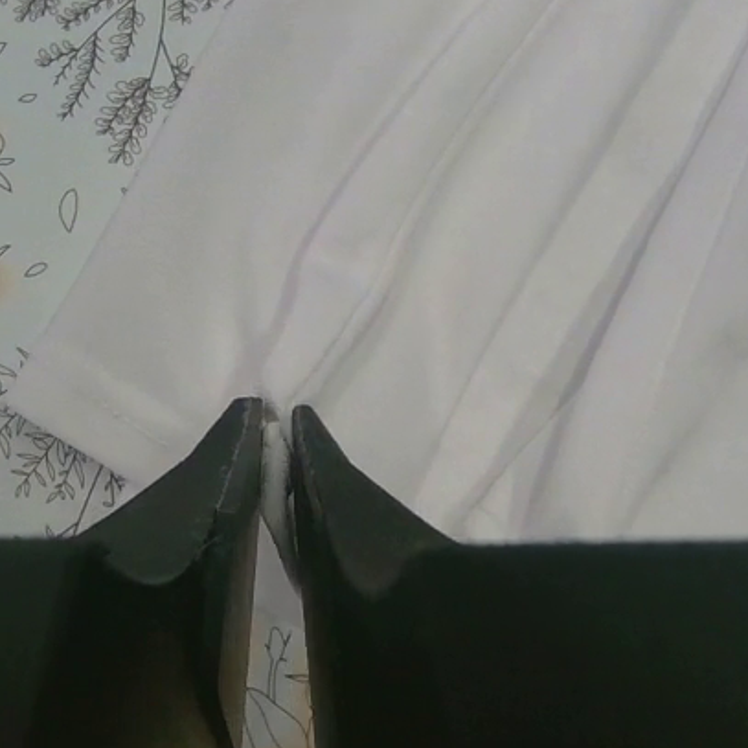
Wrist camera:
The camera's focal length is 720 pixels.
Centering the tool tip on the cloth at (487, 193) calls for a sideways translation of 5 centimeters to the right.
